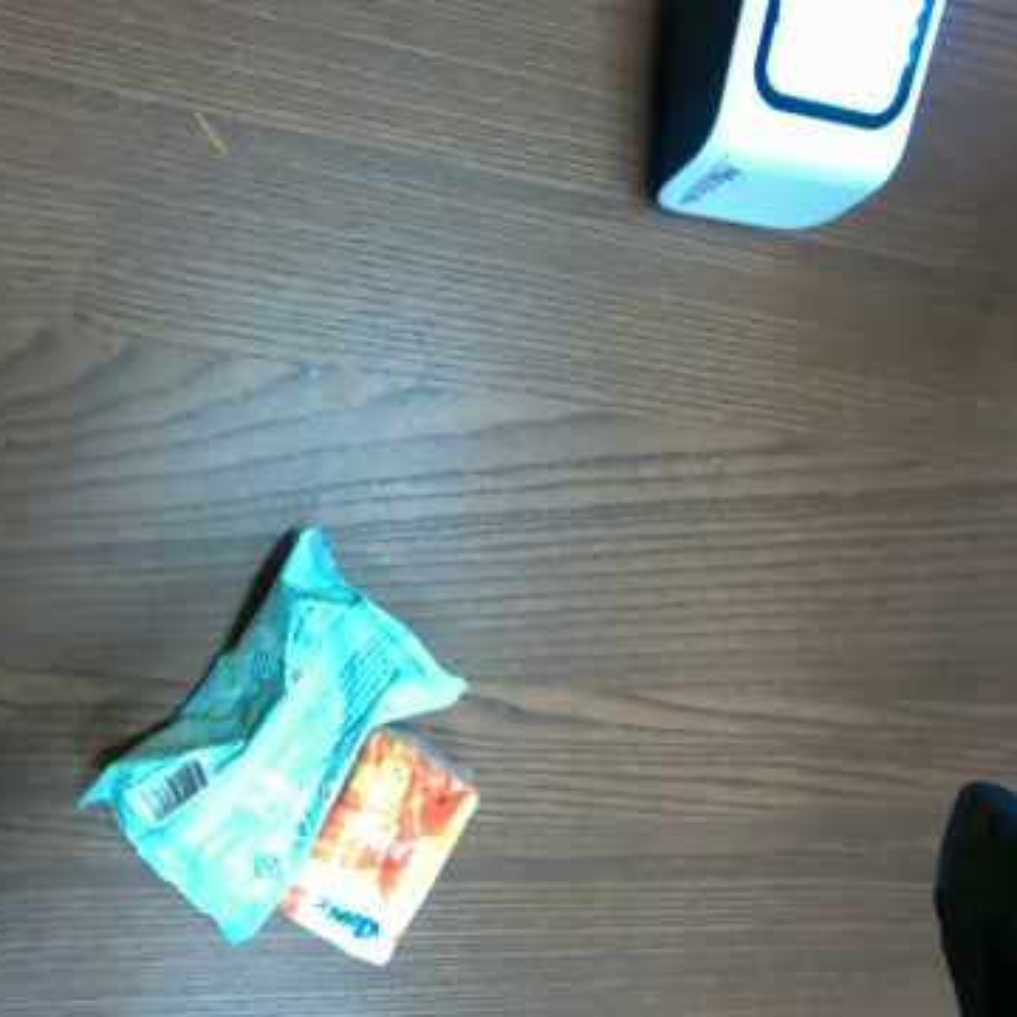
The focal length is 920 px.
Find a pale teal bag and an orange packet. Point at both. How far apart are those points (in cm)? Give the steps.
Pale teal bag: pixel (218, 792), depth ≈ 32.0 cm
Orange packet: pixel (408, 803), depth ≈ 34.2 cm
Offset across the image ≈ 6.6 cm
Depth offset = 34.2 − 32.0 = 2.2 cm
Distance = √(offset across the image² + depth offset²) = √(6.6² + 2.2²) = 7.0 cm
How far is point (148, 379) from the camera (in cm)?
33.9
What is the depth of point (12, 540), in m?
0.33
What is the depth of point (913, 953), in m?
0.45
